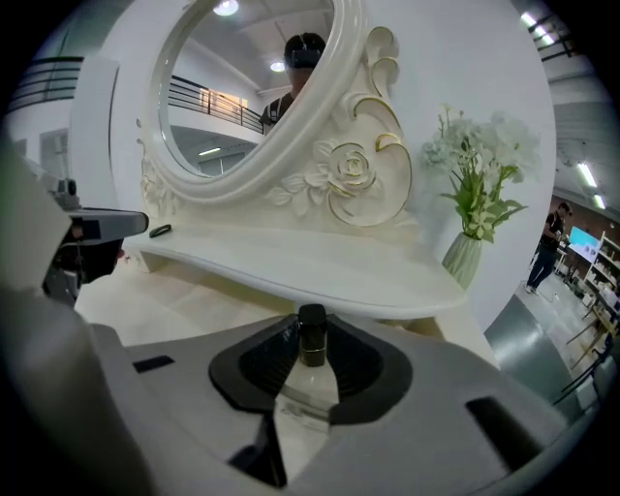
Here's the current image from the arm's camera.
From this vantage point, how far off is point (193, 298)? 0.209 m
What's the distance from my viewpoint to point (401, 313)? 0.096 m
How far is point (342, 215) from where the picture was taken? 0.208 m
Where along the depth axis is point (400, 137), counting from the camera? 0.146 m
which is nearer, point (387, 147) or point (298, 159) Point (387, 147)
